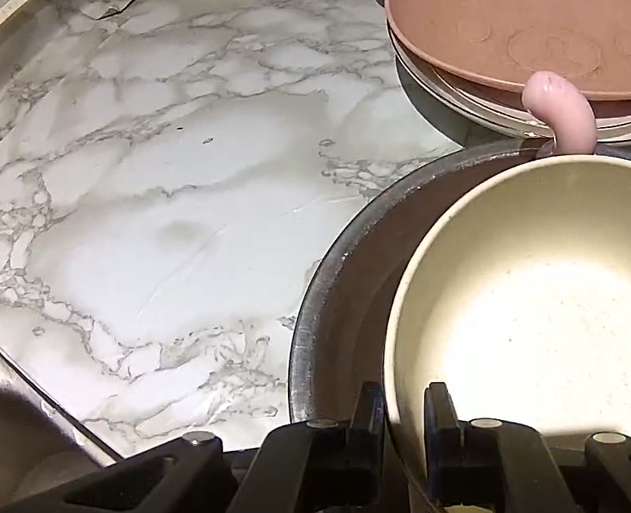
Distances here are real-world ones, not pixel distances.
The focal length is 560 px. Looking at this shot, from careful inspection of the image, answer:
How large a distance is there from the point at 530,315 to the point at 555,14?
0.236m

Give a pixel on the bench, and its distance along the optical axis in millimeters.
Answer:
[167, 181], 319 millimeters

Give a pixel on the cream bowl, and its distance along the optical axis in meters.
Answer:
[574,315], 0.160 meters

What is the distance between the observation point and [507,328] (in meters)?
0.162

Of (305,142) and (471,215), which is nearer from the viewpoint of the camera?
(471,215)

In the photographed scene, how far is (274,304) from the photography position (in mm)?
263

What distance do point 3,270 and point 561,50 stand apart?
359mm

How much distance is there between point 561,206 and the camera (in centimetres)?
15.4

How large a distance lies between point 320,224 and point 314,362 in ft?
0.364

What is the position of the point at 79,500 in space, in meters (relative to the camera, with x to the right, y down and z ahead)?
(-0.038, 0.037, 0.076)

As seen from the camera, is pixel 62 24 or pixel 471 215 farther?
pixel 62 24

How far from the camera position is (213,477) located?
0.090 meters

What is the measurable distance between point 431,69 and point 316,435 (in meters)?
0.232

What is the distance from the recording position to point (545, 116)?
0.174 meters

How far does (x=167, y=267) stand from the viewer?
286 millimetres

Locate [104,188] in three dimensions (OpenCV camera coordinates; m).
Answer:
(-0.129, -0.040, 0.327)

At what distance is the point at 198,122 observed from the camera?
0.342m

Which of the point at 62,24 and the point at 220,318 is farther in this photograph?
the point at 62,24

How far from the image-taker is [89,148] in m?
0.350
